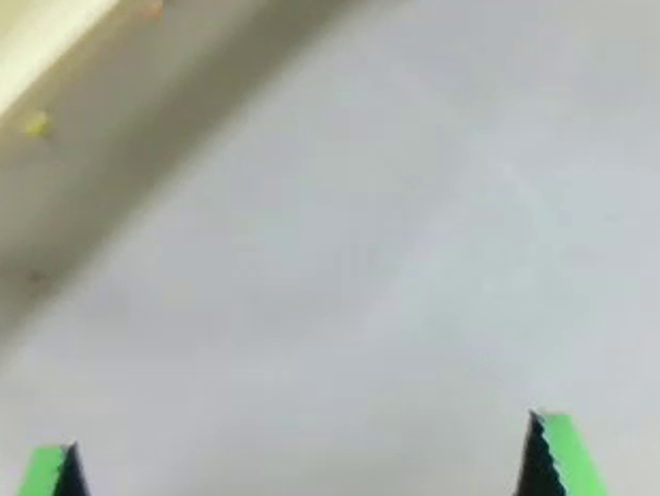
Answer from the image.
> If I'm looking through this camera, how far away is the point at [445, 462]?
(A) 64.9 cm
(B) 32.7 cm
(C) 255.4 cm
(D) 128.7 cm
B
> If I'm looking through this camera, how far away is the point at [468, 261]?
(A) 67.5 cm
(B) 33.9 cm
B
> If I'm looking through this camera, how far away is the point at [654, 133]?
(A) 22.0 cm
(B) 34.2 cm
B
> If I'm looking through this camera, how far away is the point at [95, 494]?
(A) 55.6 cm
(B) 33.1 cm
B
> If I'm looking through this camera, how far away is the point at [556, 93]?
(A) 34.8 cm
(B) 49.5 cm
A
